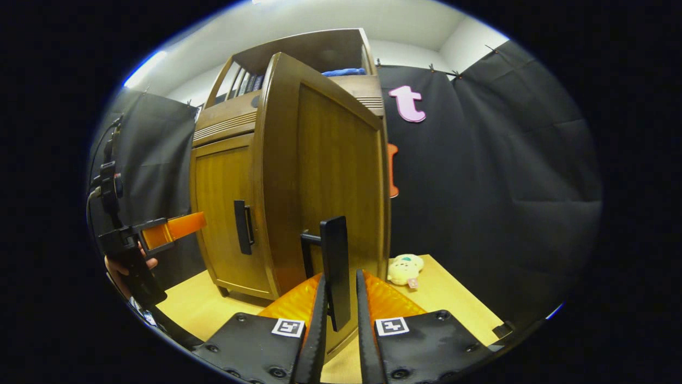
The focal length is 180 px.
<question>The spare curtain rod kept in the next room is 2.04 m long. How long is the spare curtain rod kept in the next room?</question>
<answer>The spare curtain rod is 2.04 m long.</answer>
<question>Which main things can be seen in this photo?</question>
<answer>In view are a wooden cabinet with doors, a plush toy, hanging letters, dark curtains and gripper fingers with printed markers.</answer>
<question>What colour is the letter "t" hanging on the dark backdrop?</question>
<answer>The letter "t" is pink.</answer>
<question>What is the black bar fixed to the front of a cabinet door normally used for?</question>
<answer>Pulling the door open or shut</answer>
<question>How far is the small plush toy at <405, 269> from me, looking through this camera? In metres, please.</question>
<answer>0.602</answer>
